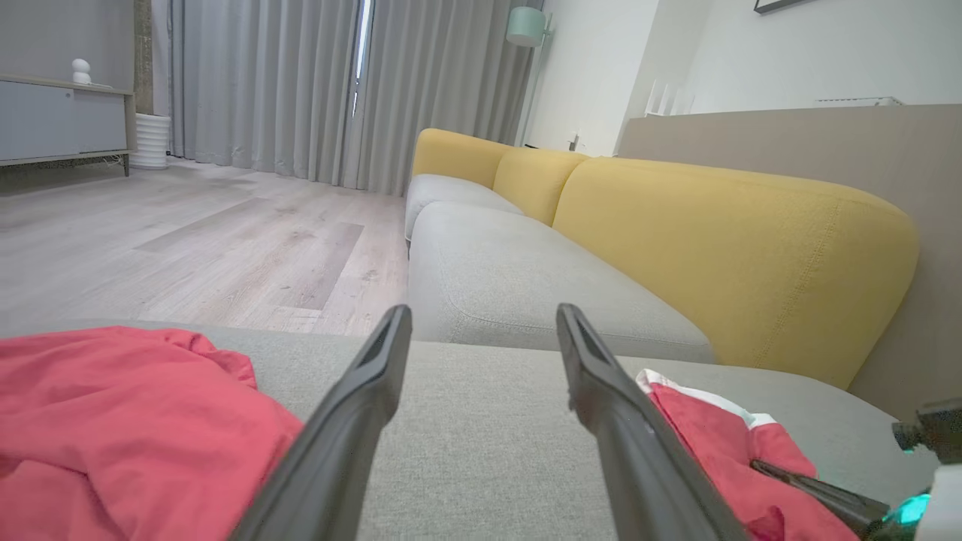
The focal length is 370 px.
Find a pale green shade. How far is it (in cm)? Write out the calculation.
Location: (524, 26)
Endpoints: (507, 24), (547, 29)
Size in pixels = sqrt((547 - 507)**2 + (29 - 24)**2) = 40 px
Real size ~ 30.4 cm
Distance = focal length * real size / size in pixels = 370 * 30.4 / 40 = 281.2 cm
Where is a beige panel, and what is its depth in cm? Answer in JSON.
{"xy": [827, 143], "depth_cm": 89.6}
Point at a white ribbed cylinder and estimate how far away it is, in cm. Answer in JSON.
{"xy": [150, 140], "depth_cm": 234.3}
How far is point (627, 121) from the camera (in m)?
1.784
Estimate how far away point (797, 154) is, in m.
0.969
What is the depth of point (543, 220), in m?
1.746
